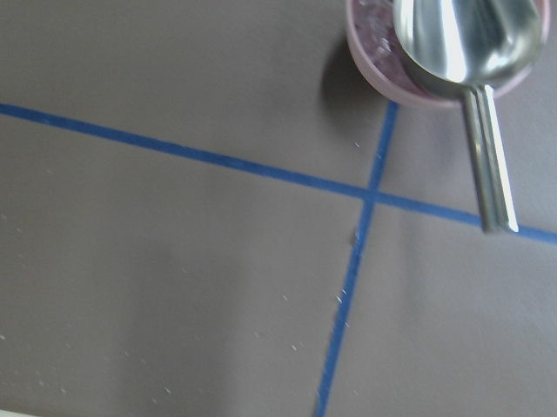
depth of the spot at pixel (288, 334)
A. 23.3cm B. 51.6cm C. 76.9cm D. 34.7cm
D
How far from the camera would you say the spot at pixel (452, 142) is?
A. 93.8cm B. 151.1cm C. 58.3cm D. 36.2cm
D
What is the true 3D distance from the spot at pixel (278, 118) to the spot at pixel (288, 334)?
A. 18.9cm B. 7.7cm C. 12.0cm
A
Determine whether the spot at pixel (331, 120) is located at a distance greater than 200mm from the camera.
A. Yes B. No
A
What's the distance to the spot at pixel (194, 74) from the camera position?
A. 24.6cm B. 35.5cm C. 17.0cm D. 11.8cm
B
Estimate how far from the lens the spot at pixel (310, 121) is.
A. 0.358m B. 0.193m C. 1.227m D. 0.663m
A
